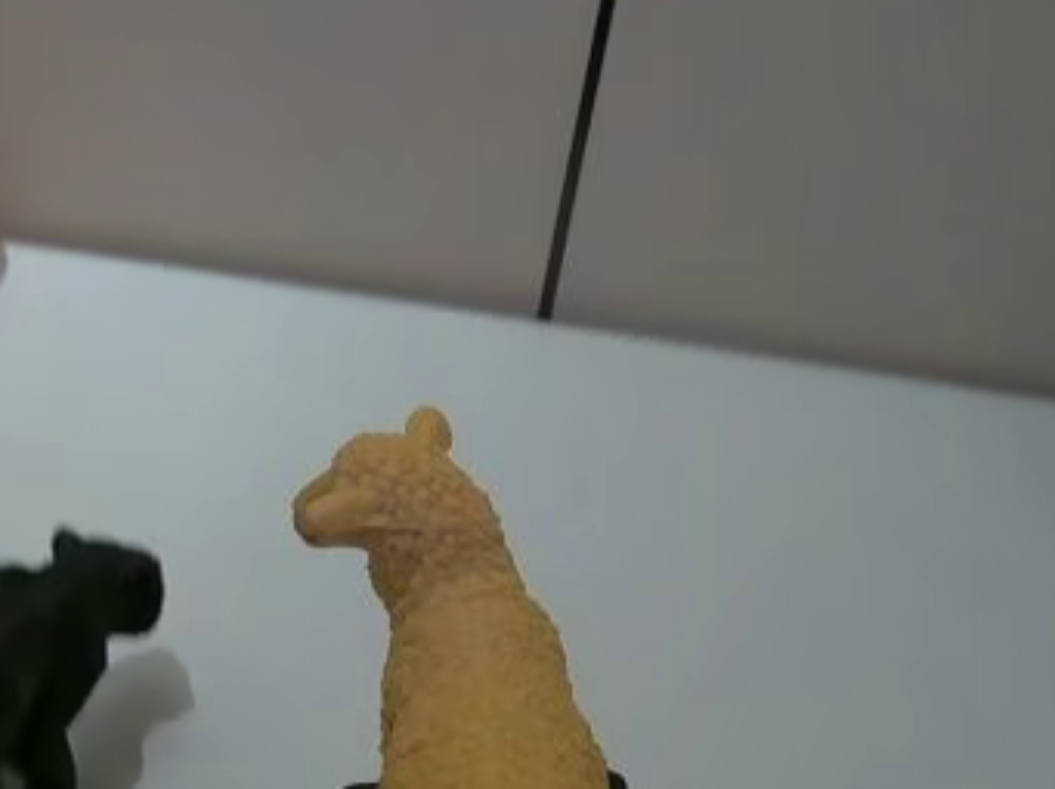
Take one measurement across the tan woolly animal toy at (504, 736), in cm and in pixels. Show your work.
True span ≈ 2.6 cm
Endpoints: (383, 759), (587, 721)
Span in the image = √((587 − 383)² + (759 − 721)²) = 208 px
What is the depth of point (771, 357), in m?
0.42
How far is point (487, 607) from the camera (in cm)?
16.0
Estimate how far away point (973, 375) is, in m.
0.43
